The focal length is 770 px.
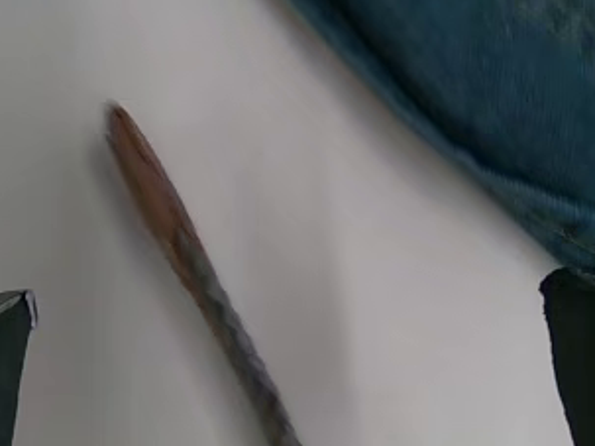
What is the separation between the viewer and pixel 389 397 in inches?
6.77

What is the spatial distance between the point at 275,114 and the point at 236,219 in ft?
0.088

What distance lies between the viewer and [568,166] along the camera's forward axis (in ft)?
0.609

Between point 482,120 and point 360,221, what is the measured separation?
3.7 cm

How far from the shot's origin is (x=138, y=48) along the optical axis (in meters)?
0.179

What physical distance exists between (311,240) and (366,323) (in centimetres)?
2.3

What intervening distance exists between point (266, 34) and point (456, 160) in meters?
0.054

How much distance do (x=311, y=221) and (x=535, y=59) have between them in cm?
6.6

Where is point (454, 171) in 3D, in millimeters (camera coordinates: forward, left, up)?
(189, -38, 12)

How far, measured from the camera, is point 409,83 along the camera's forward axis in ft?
0.601

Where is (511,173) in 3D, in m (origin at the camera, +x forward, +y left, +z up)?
(0.185, -0.050, 0.012)

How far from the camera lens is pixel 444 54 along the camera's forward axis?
183mm

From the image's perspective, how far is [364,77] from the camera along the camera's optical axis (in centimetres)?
18.4

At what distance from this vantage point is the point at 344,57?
183 mm

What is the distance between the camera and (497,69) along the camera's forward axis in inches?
7.26

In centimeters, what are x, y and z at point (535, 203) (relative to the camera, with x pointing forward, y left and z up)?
(18.3, -5.5, 0.5)

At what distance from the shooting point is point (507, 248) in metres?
0.187
